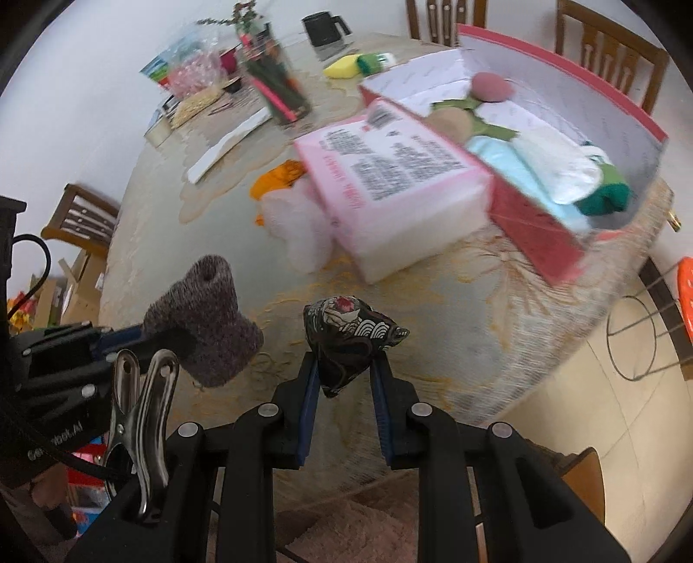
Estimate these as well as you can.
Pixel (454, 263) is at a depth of 17.2 centimeters.
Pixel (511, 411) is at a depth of 12.6 centimeters.
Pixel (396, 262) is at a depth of 16.6 centimeters.
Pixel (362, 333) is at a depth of 10.5 centimeters.
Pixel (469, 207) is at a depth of 14.4 centimeters.
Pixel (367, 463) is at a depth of 14.0 centimeters.
